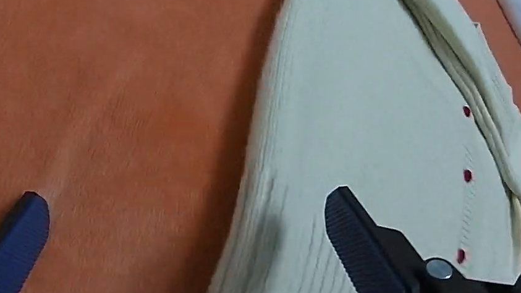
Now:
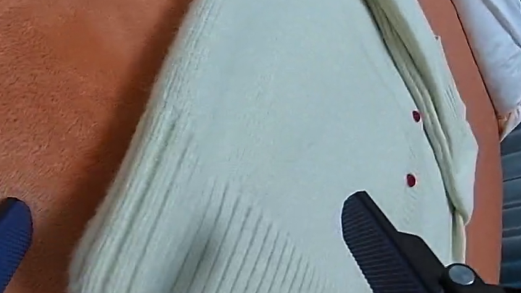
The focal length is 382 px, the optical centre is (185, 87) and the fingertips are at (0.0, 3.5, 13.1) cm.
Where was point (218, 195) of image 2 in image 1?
[309, 227]
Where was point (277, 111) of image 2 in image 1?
[346, 139]
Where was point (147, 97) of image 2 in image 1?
[244, 158]
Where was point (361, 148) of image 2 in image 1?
[420, 156]
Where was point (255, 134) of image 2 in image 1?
[331, 165]
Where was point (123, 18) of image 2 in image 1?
[208, 85]
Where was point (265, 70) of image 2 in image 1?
[332, 104]
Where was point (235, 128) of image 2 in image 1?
[315, 165]
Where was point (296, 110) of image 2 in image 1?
[361, 134]
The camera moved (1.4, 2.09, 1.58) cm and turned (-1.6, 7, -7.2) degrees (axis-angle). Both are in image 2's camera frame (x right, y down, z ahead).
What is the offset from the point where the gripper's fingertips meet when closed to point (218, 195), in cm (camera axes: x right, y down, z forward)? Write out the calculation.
In image 1: (309, 227)
Lens distortion: too large to triangulate
Depth ≈ 14.1 cm
Right of the camera = (x − centre x) × depth ÷ focal length = (218 − 185) × 14.1 ÷ 382 = 1.2 cm
Down from the camera = (y − centre y) × depth ÷ focal length = (195 − 87) × 14.1 ÷ 382 = 4.0 cm
Offset = (right, down, depth) − fingertips = (1.2, 4.0, 14.1) − (0.0, 3.5, 13.1) = (1.2, 0.5, 1.0) cm
Would the fingertips close on that exact spot? maybe
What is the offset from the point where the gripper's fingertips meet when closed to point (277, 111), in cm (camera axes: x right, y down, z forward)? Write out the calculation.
In image 1: (346, 139)
Lens distortion: too large to triangulate
Depth ≈ 18.1 cm
Right of the camera ≈ 4.5 cm
Down from the camera ≈ 1.2 cm
Offset = (right, down, depth) − fingertips = (4.5, 1.2, 18.1) − (0.0, 3.5, 13.1) = (4.5, -2.3, 5.0) cm
Would the fingertips close on that exact spot? no
